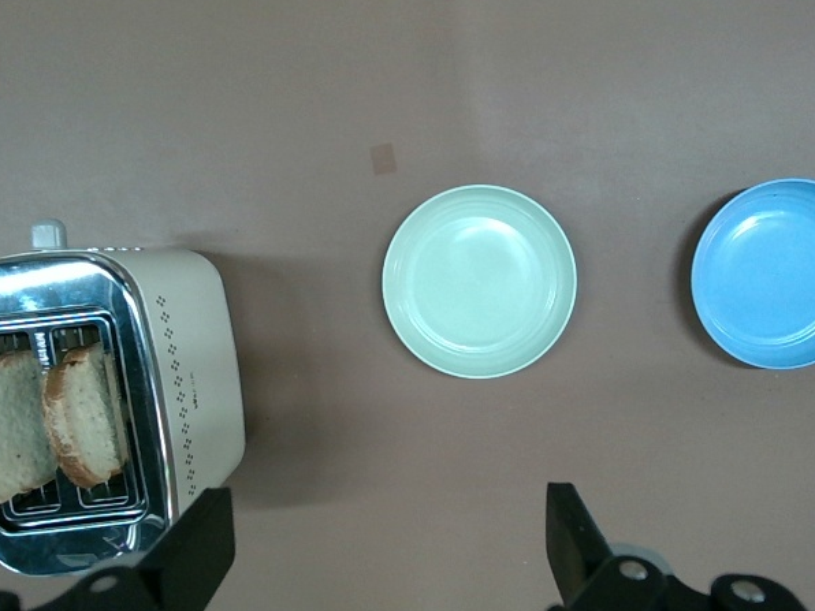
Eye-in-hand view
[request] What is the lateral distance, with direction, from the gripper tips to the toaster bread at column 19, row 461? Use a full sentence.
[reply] The horizontal offset in the image from the tool tip to the toaster bread at column 19, row 461 is 11.5 inches left.
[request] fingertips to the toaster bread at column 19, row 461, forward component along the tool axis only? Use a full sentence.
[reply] Looking down the gripper's axis, the fingertips are behind the toaster bread at column 19, row 461 by 8.6 inches.
